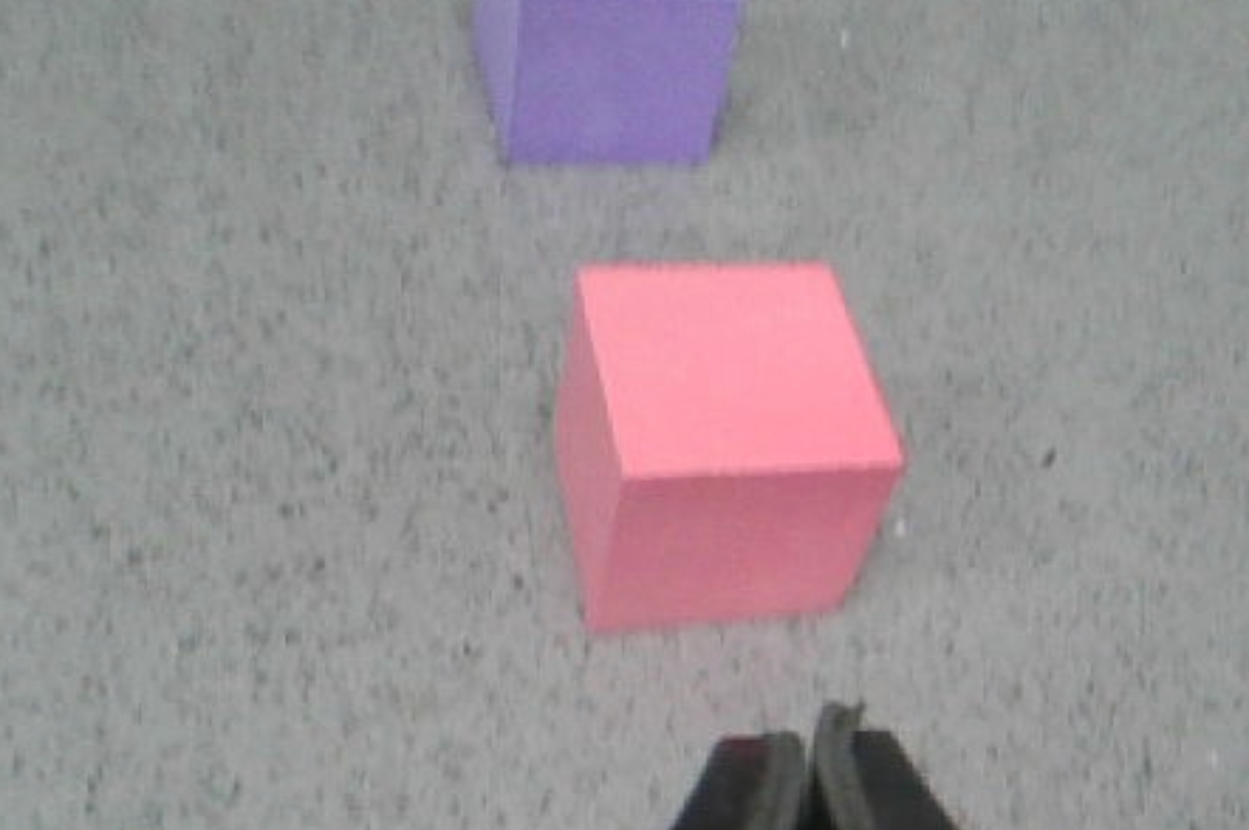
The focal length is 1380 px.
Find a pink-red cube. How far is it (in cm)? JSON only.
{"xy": [727, 447], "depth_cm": 27.7}
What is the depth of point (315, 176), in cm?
37.8
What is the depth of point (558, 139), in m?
0.40
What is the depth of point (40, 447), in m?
0.31
